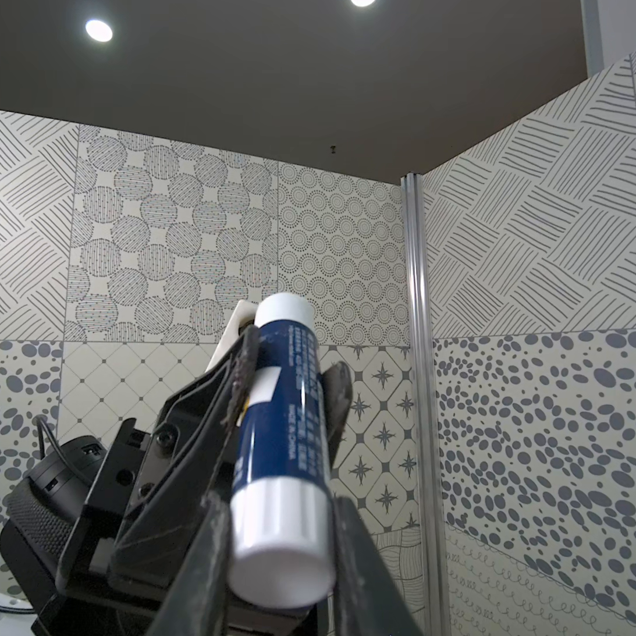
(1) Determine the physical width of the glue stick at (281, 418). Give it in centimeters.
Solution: Something like 2.2 cm.
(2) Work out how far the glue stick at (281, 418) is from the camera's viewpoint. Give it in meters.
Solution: Looks like 0.099 m.
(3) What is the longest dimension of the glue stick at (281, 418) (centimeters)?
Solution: Somewhere around 9.0 cm.
